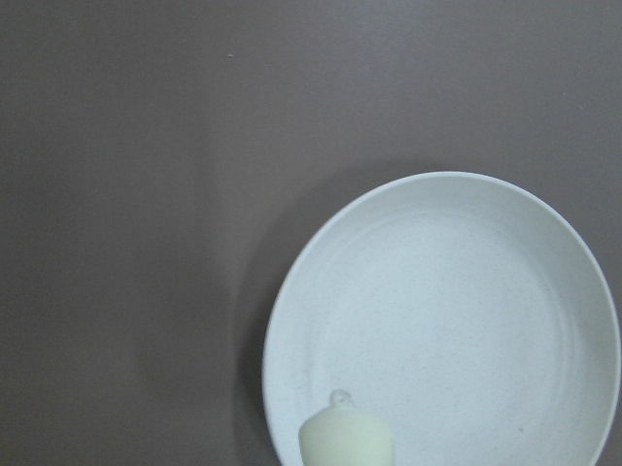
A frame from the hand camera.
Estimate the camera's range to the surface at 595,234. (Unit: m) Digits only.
0.288
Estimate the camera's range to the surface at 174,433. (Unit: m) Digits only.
0.228
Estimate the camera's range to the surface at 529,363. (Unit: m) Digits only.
0.266
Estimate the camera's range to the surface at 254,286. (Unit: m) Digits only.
0.241
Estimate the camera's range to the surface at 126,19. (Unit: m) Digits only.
0.239
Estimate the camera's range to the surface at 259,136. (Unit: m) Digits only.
0.248
